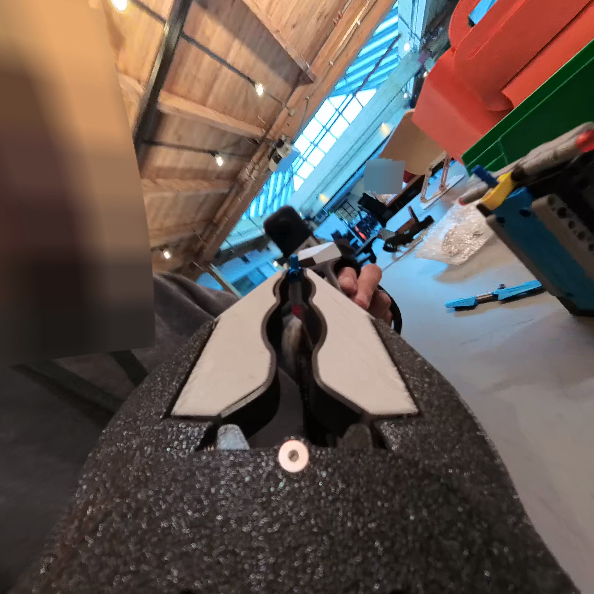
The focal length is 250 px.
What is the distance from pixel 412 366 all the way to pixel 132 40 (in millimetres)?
3623

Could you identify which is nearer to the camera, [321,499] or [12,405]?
[321,499]

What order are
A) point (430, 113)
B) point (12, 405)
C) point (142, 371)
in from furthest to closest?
point (430, 113)
point (142, 371)
point (12, 405)

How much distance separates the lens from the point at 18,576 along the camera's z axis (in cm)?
15.8

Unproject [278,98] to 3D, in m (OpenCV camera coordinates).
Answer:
(-0.331, -3.509, 4.413)

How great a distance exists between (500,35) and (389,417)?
0.711 meters

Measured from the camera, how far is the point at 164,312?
0.362 metres

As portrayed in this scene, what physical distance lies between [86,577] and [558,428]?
19.7 cm

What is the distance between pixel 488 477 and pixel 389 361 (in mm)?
33

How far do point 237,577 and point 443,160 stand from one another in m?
1.300

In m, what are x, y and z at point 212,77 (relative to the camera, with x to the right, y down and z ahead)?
(-1.094, -2.825, 3.211)

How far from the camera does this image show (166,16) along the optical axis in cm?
233.9

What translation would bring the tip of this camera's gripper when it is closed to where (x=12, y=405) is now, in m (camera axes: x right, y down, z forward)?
(-0.241, 0.107, 0.059)

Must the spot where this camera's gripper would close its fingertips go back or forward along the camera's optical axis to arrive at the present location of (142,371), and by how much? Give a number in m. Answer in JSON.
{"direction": "forward", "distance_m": 0.128}

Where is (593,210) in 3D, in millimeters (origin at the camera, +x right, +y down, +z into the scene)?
(142, -41, 119)

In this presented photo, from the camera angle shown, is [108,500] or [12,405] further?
[12,405]

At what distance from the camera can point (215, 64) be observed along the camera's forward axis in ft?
10.222

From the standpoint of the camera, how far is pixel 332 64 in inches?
166.81

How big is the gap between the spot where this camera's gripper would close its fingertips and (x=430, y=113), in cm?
79.6

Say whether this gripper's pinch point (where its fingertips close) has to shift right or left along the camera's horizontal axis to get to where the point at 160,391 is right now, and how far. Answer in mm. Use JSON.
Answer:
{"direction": "left", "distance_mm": 37}

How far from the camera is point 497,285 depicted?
26.9 centimetres

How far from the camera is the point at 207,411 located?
6.4 cm

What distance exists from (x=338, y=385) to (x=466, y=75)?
685 mm

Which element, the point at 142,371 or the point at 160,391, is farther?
the point at 142,371

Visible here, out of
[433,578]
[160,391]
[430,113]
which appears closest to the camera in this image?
[433,578]

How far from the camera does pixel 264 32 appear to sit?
3229mm

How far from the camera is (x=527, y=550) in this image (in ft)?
0.139
